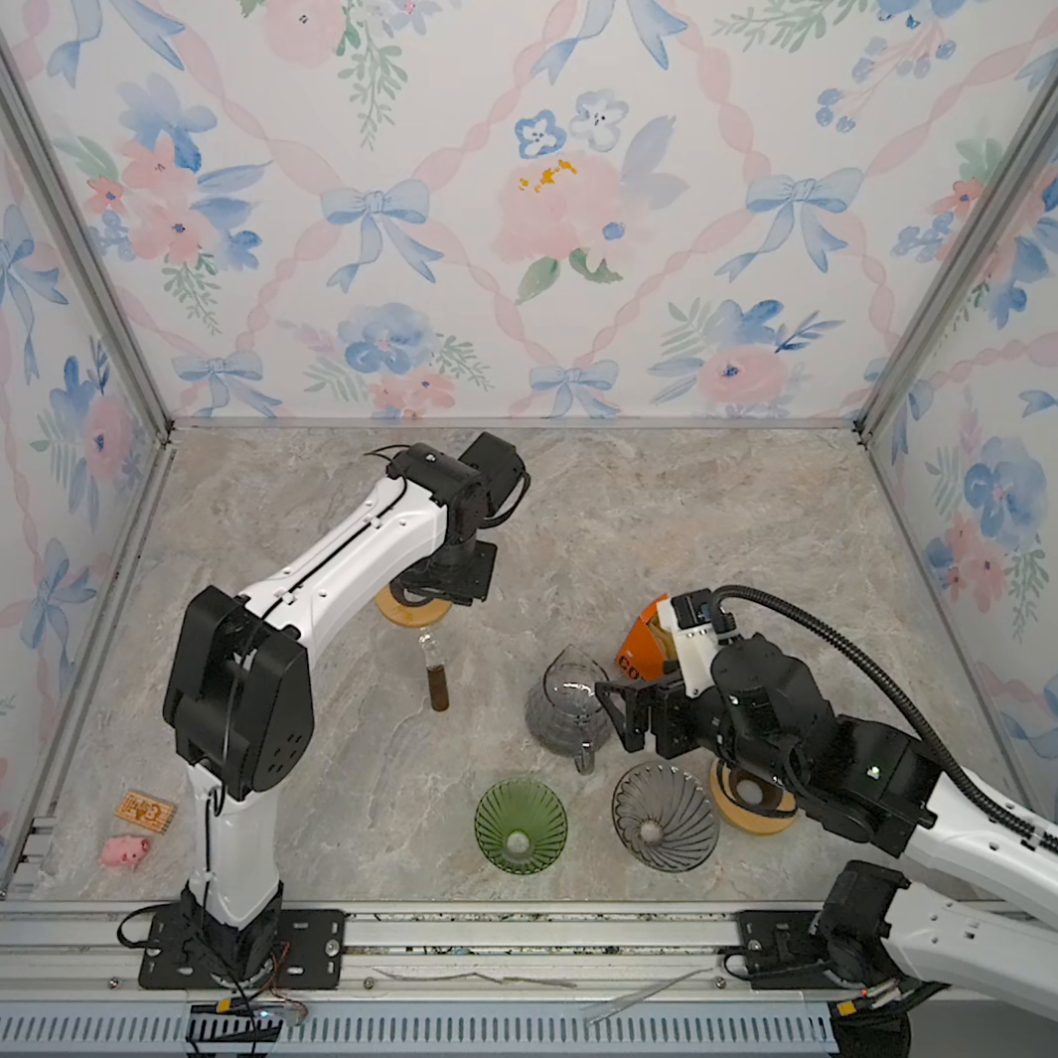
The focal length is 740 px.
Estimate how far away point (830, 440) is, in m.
1.237
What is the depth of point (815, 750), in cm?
56.9
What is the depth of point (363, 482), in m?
1.170
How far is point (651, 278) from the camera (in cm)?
108.5
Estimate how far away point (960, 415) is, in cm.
106.7
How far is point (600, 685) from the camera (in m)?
0.736
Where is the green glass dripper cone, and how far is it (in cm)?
(521, 827), 82.7 cm
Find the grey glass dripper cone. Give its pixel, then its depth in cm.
(662, 812), 82.0 cm
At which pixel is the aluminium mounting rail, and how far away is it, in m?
(621, 966), 0.754 m
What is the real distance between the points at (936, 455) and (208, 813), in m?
1.101
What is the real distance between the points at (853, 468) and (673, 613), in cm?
68.2
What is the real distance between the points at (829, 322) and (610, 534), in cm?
47.7
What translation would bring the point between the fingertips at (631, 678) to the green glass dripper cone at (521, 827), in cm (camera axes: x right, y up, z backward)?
-11.2, -17.9, -5.3
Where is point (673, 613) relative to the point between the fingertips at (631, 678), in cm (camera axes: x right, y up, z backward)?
2.1, 8.0, 8.3
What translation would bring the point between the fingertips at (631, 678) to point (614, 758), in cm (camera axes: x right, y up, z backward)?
0.5, -12.5, -11.9
